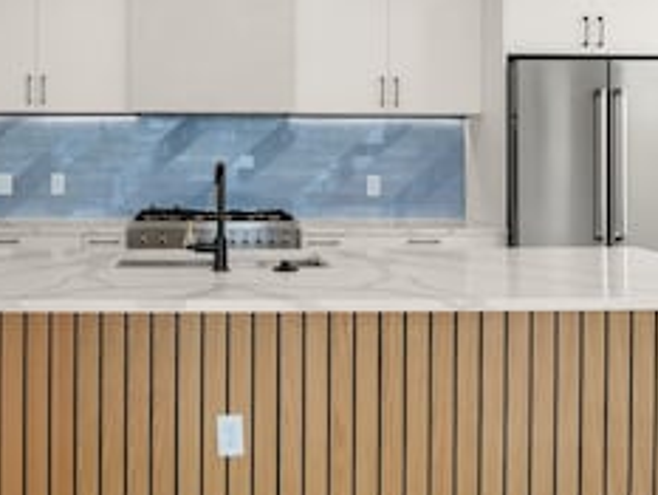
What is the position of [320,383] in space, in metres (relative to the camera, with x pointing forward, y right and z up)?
(2.87, -0.04, -0.38)

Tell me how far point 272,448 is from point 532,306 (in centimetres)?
86

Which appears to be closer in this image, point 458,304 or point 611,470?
point 458,304

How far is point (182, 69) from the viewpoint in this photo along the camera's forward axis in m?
5.05

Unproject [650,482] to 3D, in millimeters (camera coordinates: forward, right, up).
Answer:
(3071, 903, -659)

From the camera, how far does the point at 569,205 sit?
201 inches

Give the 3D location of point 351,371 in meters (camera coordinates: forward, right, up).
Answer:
(2.88, 0.05, -0.35)

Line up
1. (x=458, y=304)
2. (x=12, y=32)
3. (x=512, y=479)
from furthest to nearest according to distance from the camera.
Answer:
(x=12, y=32) > (x=512, y=479) > (x=458, y=304)

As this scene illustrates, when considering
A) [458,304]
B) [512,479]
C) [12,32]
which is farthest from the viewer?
[12,32]

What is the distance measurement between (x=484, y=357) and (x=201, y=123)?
2.99 metres

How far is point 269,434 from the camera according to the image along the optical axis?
2866mm

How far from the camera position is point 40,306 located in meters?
2.35

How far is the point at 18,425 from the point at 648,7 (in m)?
3.86

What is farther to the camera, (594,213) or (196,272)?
(594,213)

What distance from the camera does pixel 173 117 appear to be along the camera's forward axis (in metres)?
5.49

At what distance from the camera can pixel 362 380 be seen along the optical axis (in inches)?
114

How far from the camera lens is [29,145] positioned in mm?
5390

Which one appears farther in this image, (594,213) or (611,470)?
(594,213)

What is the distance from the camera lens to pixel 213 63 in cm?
508

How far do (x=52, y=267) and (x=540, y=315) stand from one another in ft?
4.75

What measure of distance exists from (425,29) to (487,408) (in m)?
2.85

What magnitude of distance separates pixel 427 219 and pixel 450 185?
0.24 metres

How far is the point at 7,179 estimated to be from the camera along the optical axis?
5.40 m
